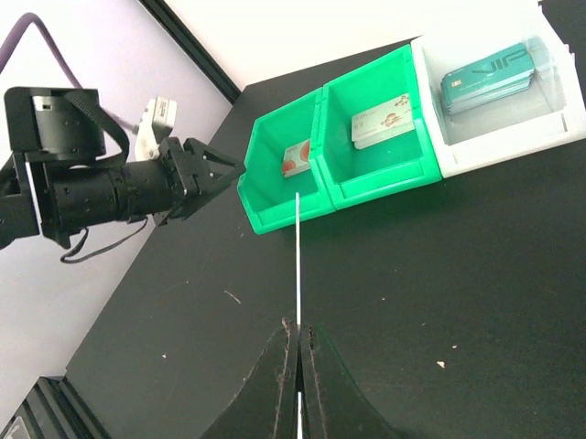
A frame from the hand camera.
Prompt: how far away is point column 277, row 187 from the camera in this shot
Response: Point column 277, row 187 sits about 53.5 centimetres away.

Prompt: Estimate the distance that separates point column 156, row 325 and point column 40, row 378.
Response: About 30.7 centimetres apart.

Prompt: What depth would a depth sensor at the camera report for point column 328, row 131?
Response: Around 43.6 centimetres.

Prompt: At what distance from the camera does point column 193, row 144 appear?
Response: 38.8 centimetres or so.

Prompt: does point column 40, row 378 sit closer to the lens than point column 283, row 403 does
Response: No

